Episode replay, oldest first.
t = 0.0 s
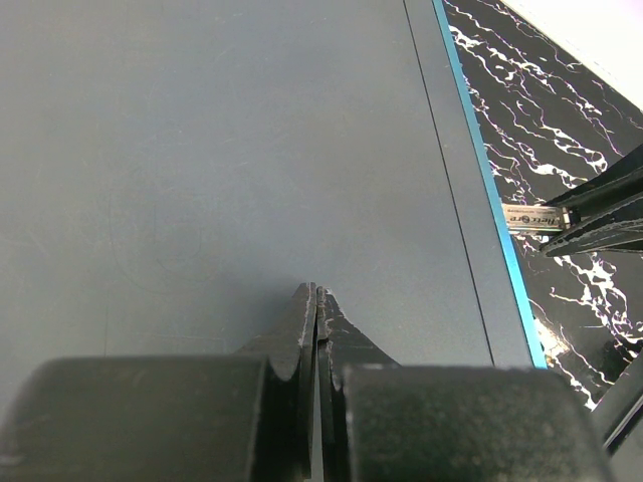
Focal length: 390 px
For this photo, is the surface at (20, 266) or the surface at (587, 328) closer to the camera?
The surface at (20, 266), it seems.
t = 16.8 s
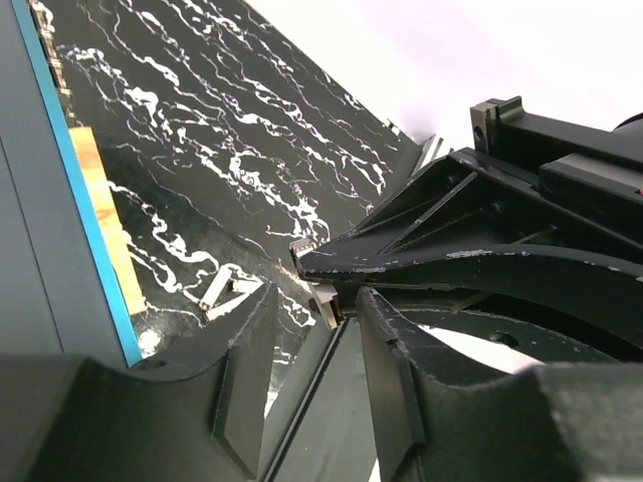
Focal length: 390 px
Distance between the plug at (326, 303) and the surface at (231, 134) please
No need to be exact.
About 451 millimetres, straight-line.
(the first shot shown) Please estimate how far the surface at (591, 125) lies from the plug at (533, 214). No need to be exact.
Close to 474 millimetres.
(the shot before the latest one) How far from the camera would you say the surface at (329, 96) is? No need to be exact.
About 192 millimetres from the camera.
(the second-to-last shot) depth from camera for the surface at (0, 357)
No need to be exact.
It's roughly 153 millimetres from the lens.
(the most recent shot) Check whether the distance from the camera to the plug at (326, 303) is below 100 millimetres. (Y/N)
N
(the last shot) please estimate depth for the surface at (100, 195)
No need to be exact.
Close to 436 millimetres.
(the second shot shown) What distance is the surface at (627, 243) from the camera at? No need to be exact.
Approximately 96 millimetres.
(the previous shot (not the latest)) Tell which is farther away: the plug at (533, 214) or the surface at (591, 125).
The surface at (591, 125).
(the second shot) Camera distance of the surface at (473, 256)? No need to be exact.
The camera is 119 millimetres from the surface at (473, 256).
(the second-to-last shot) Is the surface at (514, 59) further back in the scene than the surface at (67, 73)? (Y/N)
Y
